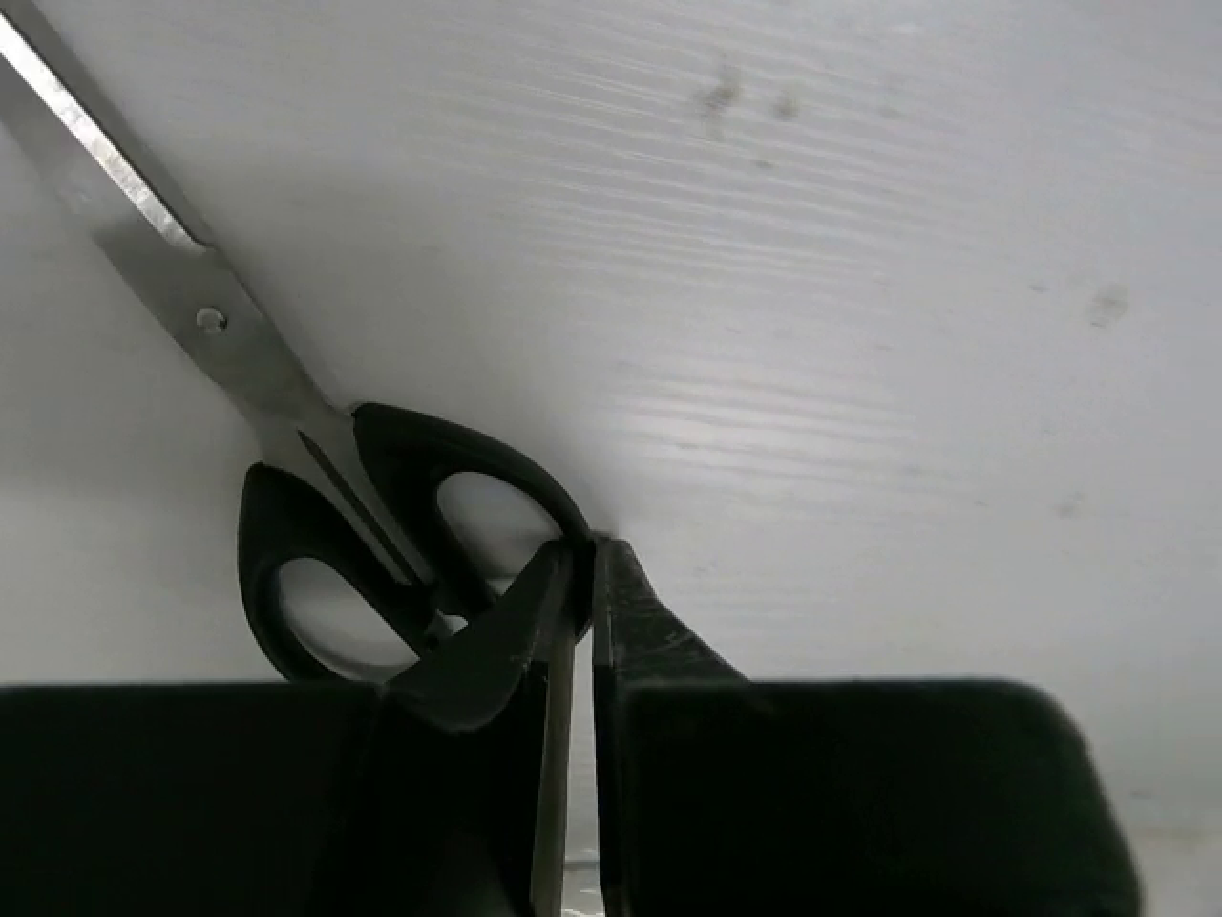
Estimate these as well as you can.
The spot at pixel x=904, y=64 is 0.0 in above the table.
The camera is 4.6 in above the table.
